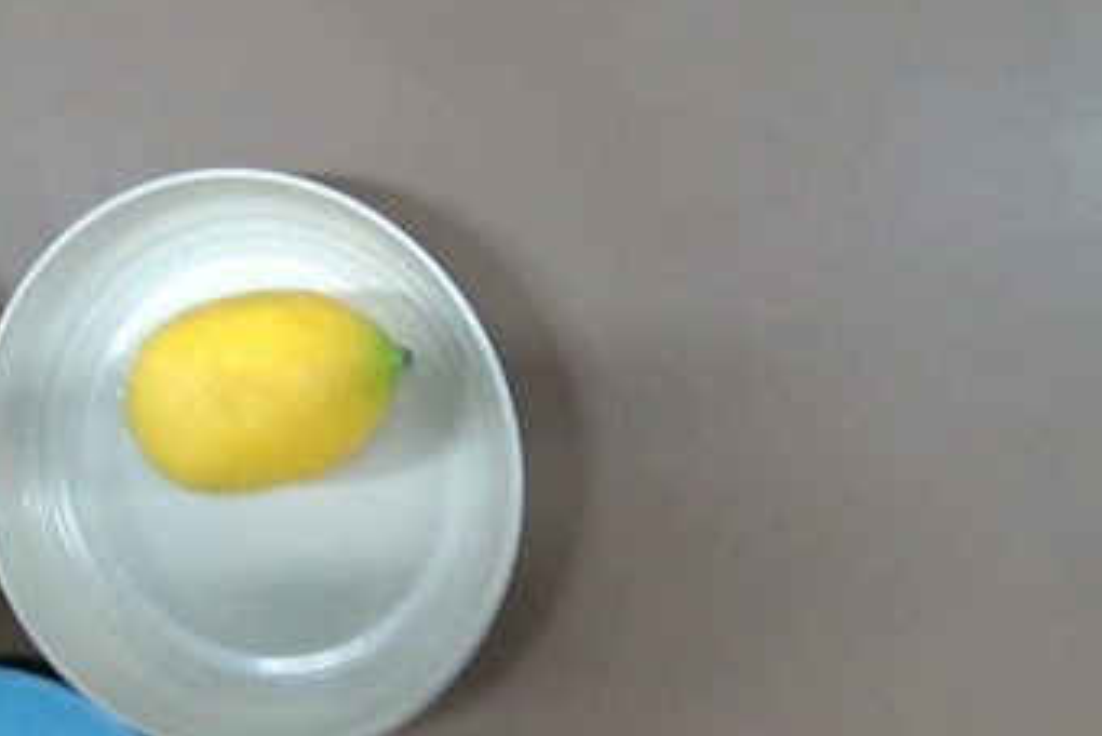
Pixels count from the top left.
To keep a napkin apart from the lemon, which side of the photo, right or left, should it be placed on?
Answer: Right.
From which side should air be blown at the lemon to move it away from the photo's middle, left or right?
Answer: Right.
